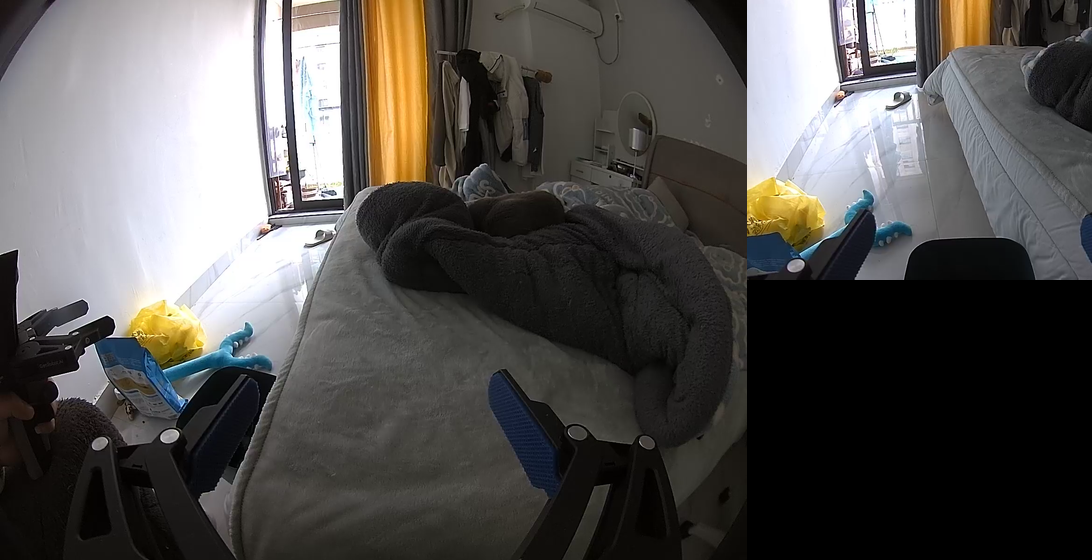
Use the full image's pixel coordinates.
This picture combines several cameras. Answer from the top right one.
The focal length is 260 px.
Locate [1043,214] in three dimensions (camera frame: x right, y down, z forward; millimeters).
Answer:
(183, 114, 344)

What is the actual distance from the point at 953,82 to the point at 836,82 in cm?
145.5

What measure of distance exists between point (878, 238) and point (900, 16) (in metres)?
2.01

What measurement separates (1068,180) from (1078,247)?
11.3cm

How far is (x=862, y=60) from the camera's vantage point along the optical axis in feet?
7.62

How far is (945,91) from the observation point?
1178mm

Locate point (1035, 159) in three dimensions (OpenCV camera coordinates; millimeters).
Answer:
(193, 33, 400)

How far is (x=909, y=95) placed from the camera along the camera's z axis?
1919 millimetres

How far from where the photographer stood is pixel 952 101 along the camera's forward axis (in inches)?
40.74

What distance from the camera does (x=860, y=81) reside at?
225.4cm

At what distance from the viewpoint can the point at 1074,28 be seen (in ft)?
5.99

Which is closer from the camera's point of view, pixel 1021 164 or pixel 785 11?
pixel 1021 164

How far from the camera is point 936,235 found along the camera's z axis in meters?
0.82

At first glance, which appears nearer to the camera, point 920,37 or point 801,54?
point 801,54

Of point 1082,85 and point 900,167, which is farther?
point 900,167

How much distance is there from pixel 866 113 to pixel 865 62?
782 mm

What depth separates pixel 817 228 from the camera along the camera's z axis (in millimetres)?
896
